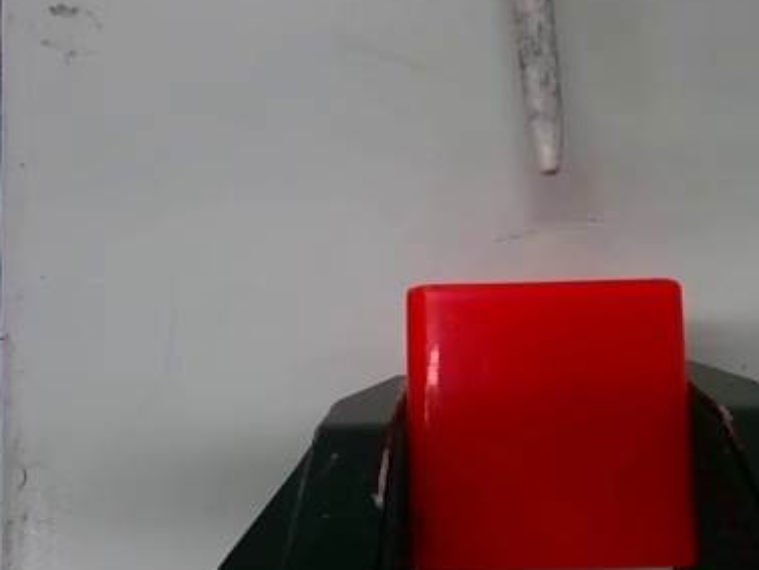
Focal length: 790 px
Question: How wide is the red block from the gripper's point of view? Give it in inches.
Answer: 1.1 inches.

